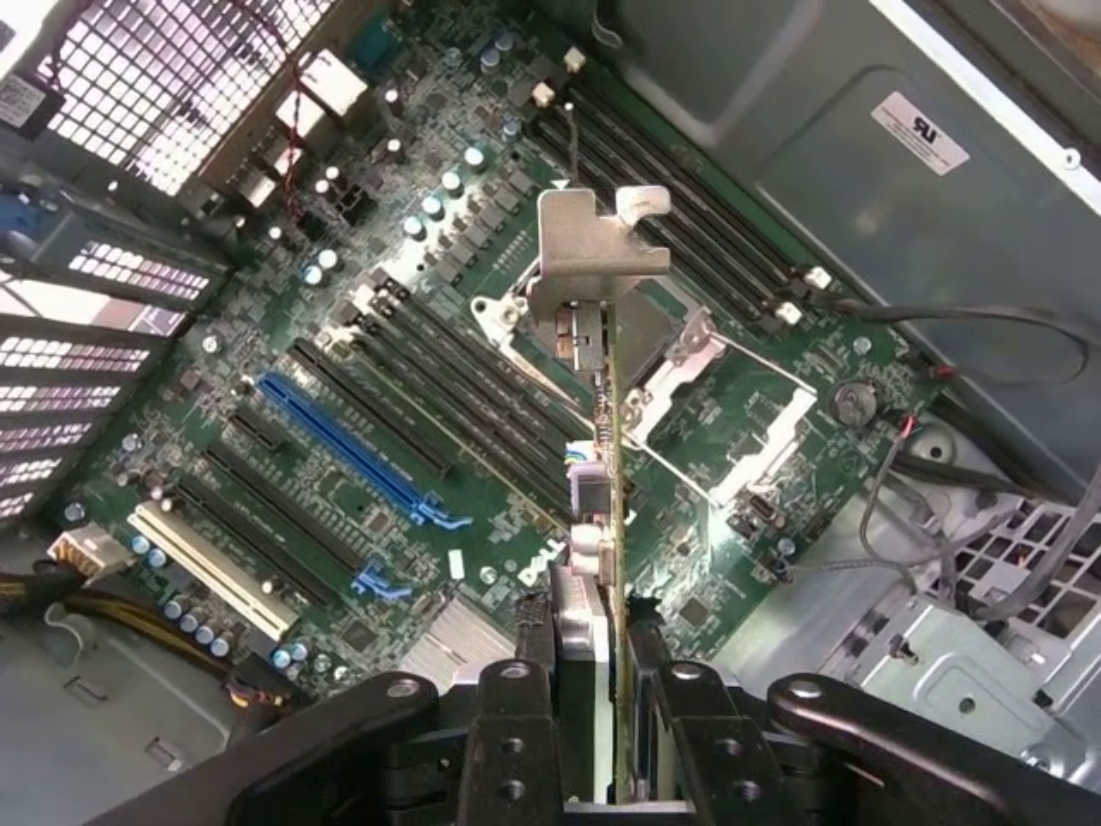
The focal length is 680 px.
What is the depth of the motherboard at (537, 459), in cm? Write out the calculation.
Actual size ≈ 29.5 cm
Edge pixels: (239, 227), (742, 619)
Apparent size = √((742 - 239)² + (619 - 227)²) = 638 px
Distance = focal length · actual size / apparent size = 680 · 29.5 / 638 = 31.4 cm
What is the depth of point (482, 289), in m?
0.309
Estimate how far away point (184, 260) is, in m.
0.268
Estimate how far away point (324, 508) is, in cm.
31.2
